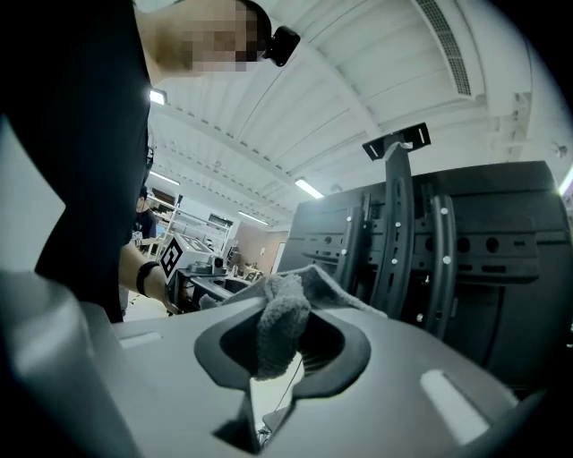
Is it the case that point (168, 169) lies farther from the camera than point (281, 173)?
Yes.
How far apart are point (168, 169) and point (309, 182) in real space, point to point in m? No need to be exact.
4.7 m.
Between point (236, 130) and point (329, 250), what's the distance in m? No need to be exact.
2.3 m.
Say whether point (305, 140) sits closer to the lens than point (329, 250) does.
No.
